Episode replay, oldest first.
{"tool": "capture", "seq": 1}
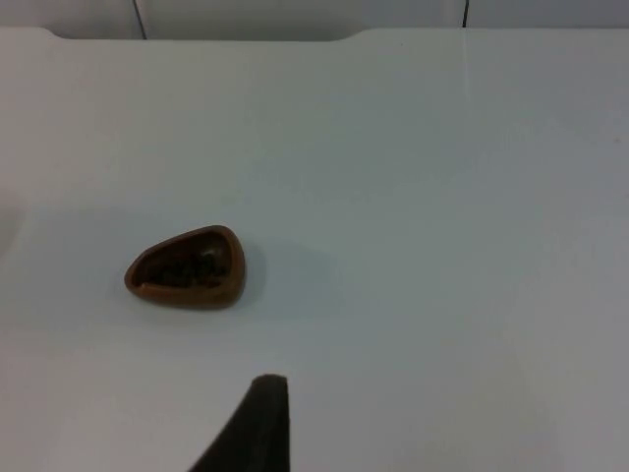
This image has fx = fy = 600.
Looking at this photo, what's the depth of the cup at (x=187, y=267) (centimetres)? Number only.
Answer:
49.4
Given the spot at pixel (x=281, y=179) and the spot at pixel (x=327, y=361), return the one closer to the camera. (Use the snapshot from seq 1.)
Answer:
spot at pixel (x=327, y=361)
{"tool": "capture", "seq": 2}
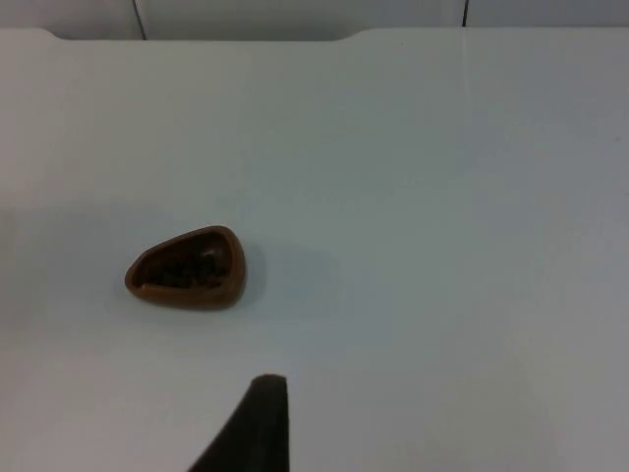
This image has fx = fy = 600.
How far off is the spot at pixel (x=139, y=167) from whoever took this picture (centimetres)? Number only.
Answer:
58.9
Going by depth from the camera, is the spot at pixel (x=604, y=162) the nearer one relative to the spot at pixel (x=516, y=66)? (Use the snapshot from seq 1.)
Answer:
yes
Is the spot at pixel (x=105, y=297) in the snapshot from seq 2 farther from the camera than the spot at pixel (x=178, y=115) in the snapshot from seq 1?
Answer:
no
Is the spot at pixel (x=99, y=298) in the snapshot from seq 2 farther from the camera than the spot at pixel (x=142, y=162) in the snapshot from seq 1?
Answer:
no
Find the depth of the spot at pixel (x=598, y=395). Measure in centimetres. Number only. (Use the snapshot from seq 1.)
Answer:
40.9
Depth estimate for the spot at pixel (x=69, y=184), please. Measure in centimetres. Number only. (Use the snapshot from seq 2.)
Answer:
57.9
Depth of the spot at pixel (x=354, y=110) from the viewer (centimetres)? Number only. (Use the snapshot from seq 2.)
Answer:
62.6
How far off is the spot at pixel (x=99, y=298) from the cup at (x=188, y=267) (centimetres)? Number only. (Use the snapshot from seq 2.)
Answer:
7.5
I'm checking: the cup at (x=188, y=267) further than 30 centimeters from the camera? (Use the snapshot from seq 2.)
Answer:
yes
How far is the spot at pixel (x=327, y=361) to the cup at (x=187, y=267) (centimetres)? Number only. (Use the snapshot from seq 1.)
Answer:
14.4
